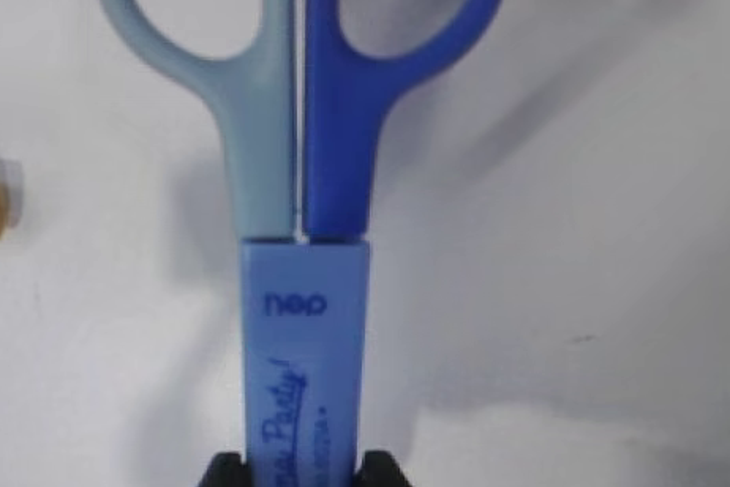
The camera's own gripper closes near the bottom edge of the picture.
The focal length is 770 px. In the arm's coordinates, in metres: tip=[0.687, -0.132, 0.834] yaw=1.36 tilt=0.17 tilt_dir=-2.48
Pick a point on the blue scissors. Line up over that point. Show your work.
Blue scissors: at (302, 279)
Going straight down, the gripper lands at: (297, 475)
Offset right in the image ≈ 0.002 m
Offset up in the image ≈ 0.035 m
Image right, in the arm's axes = (cos(yaw), sin(yaw)) = (cos(1.36), sin(1.36)) = (0.209, 0.978)
Image up, in the arm's axes = (-sin(yaw), cos(yaw)) = (-0.978, 0.209)
Move = offset right × image right + offset up × image up = 0.002 × (0.209, 0.978) + 0.035 × (-0.978, 0.209) = (-0.034, 0.009) m
Goal = tip + move = (0.687, -0.132) + (-0.034, 0.009) = (0.653, -0.123) m
Length of the move = √((-0.034)² + 0.009²) = 0.035 m
Lined up to begin with (within 0.02 m)? 0.035 ≥ 0.02, so no
